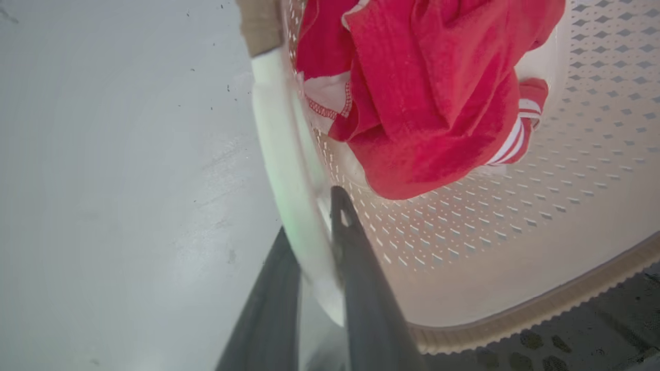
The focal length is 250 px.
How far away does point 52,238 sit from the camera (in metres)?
0.26

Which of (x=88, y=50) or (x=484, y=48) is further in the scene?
(x=88, y=50)

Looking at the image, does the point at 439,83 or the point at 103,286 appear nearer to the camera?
the point at 439,83

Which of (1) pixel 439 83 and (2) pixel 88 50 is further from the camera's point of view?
(2) pixel 88 50

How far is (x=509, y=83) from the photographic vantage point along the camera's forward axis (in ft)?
0.59

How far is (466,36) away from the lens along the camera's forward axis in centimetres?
15.1

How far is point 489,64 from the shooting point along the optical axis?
0.16 m

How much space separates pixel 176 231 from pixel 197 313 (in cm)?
11.2

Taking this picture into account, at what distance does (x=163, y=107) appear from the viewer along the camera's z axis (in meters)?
0.24

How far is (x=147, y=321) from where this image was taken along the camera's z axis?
11.52 inches

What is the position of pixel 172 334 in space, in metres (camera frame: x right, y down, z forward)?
(-0.194, 0.194, 0.303)

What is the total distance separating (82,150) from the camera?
0.24 meters

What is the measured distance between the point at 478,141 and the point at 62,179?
1.270 feet

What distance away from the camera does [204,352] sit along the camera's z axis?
319 mm

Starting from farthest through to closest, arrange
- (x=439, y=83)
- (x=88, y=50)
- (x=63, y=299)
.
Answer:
(x=63, y=299) > (x=88, y=50) > (x=439, y=83)

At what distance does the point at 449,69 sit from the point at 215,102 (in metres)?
0.20

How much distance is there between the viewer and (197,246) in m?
0.27

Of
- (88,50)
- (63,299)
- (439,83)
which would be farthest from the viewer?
(63,299)

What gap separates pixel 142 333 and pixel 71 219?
15.8 cm

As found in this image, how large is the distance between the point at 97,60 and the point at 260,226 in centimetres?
21.6

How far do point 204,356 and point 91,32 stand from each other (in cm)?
38.3

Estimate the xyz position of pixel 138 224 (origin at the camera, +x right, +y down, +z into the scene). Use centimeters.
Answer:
(-19.7, 4.8, 25.6)

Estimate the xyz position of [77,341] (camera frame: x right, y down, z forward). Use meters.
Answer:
(-0.316, 0.206, 0.293)
